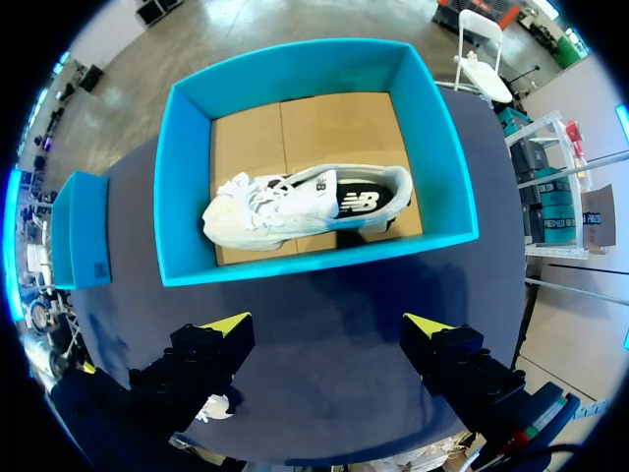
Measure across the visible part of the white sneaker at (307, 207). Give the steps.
Physical size ≈ 7.3 cm
Edge pixels: (304, 170), (310, 234)
Apparent size = √((310 − 304)² + (234 − 170)²) = 64 px
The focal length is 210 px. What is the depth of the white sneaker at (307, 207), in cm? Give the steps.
Depth = focal length × physical size ÷ apparent size = 210 × 7.3 ÷ 64 = 24.0 cm
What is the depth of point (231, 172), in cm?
32.0
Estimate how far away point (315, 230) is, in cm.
22.5
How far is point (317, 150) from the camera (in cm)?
32.3
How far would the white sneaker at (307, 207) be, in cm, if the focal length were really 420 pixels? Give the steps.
Depth = focal length × physical size ÷ apparent size = 420 × 7.3 ÷ 64 = 47.9 cm
